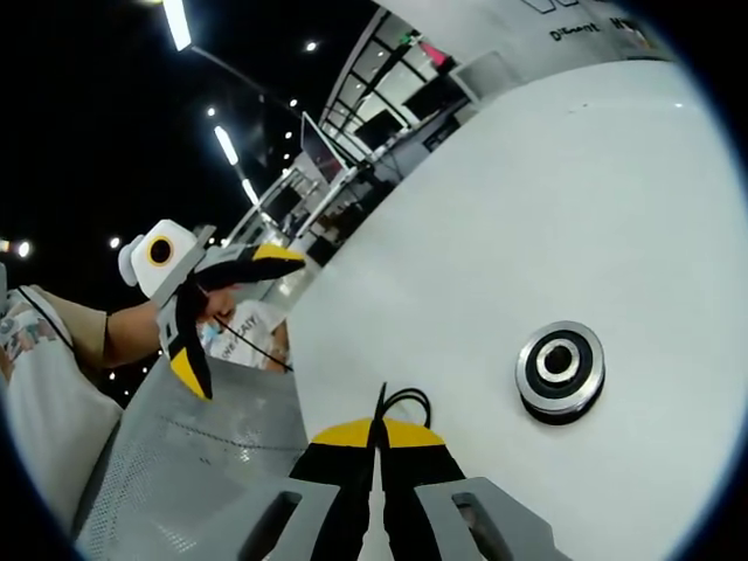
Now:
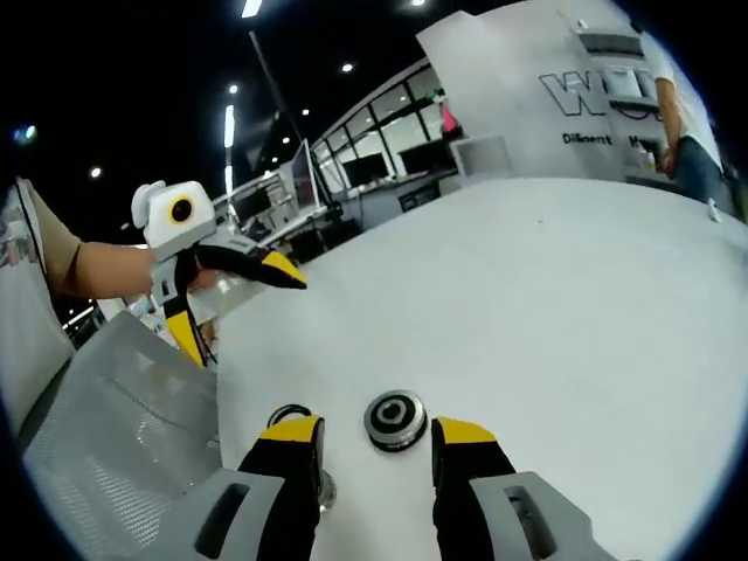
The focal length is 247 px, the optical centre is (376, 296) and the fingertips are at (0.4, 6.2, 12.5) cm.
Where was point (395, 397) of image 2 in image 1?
[558, 336]
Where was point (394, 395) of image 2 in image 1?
[555, 332]
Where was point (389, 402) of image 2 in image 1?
[552, 344]
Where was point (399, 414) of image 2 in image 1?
[570, 362]
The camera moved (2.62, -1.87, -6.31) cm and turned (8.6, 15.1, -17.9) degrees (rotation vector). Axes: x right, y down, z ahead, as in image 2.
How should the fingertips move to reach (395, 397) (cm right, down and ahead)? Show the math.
Match in image 1: (558, 336)
Lens distortion: too large to triangulate
Estimated depth ≈ 16.1 cm
Right of the camera ≈ 1.3 cm
Down from the camera ≈ 7.0 cm
From the fingertips = (right, down, depth) - fingertips = (1.3, 7.0, 16.1) - (0.4, 6.2, 12.5) = (0.9, 0.8, 3.6) cm
Between the fingers? no
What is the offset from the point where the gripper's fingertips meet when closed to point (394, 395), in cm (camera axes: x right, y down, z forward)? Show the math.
Match in image 1: (555, 332)
Lens distortion: too large to triangulate
Estimated depth ≈ 16.3 cm
Right of the camera ≈ 1.2 cm
Down from the camera ≈ 6.9 cm
From the fingertips = (right, down, depth) - fingertips = (1.2, 6.9, 16.3) - (0.4, 6.2, 12.5) = (0.8, 0.7, 3.8) cm
Between the fingers? no
